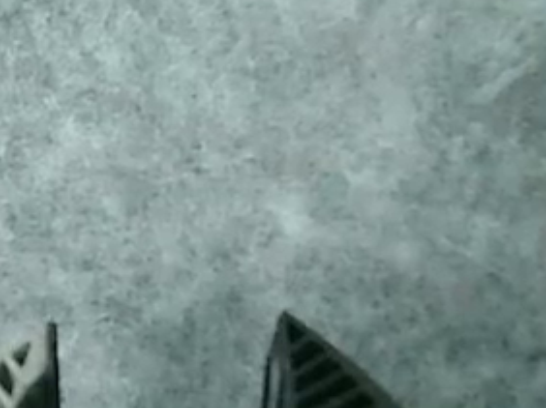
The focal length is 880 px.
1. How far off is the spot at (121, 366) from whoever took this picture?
The distance between the lens and the spot at (121, 366) is 129 millimetres.
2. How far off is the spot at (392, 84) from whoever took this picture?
The distance between the lens and the spot at (392, 84) is 140 millimetres.
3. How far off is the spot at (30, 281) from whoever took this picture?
The distance between the lens and the spot at (30, 281) is 132 millimetres.
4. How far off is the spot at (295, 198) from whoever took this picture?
The distance between the lens and the spot at (295, 198) is 136 millimetres.
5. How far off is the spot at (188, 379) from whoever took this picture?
The distance between the lens and the spot at (188, 379) is 129 millimetres.
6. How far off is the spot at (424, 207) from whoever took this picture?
The distance between the lens and the spot at (424, 207) is 136 millimetres.
